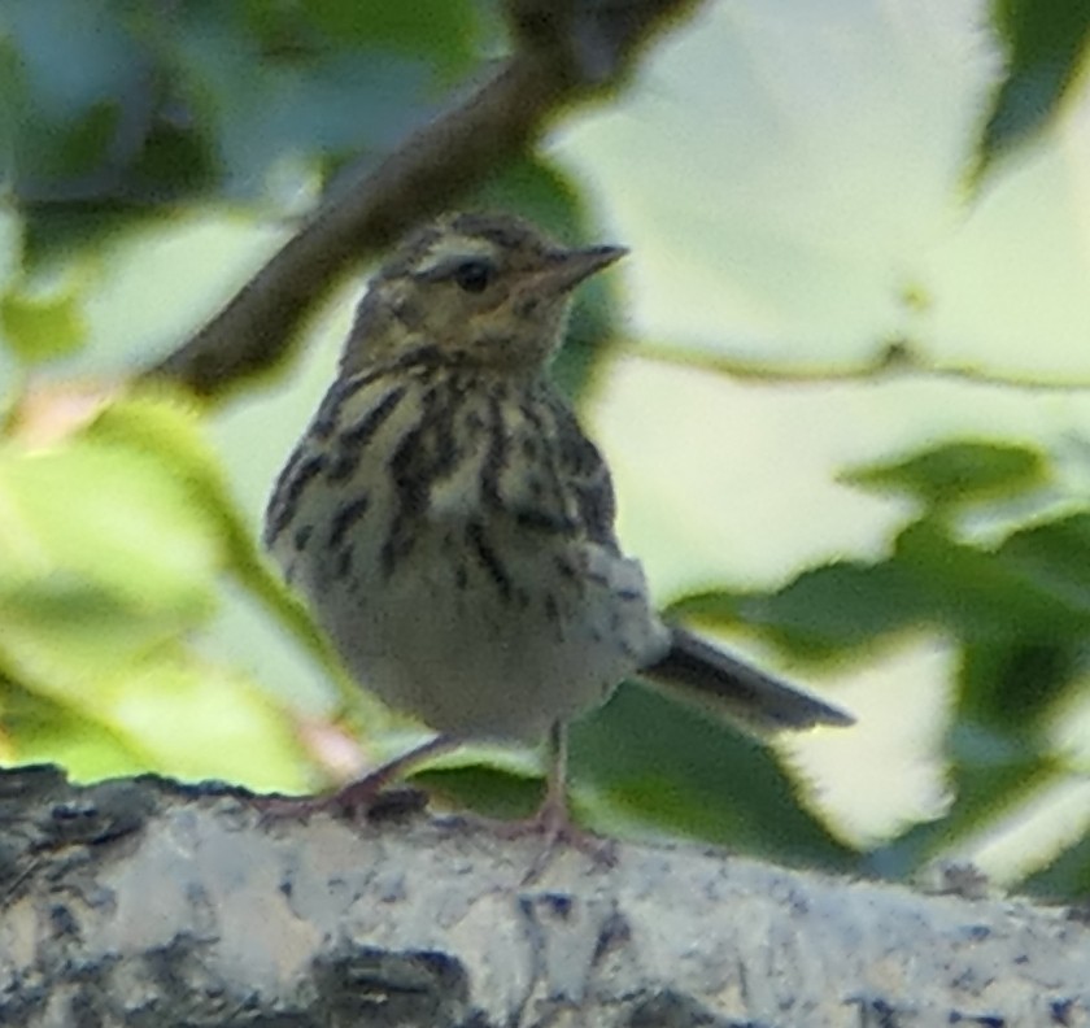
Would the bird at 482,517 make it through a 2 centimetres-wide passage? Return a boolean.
false
